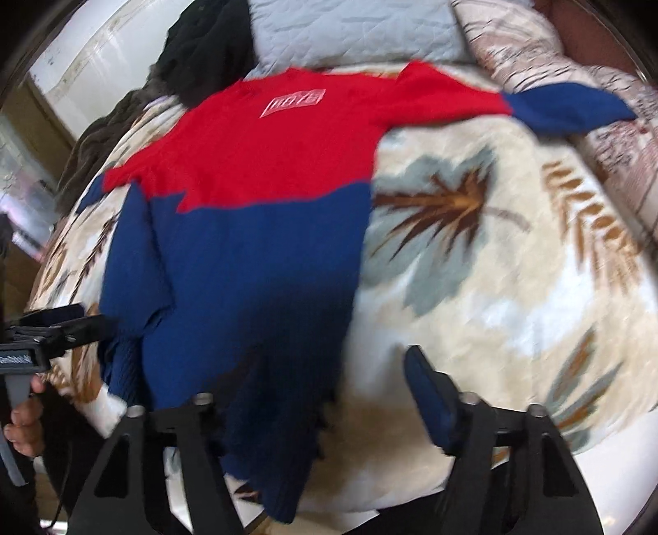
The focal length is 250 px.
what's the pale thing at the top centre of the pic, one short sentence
It's a light grey pillow with a quilted pattern.
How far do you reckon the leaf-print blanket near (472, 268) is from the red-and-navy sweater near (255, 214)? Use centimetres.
15.9 centimeters
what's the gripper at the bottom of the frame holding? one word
Nothing
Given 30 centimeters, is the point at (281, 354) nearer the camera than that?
Yes
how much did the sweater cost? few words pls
Can't tell from the photo
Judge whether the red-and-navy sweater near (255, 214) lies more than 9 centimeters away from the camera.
Yes
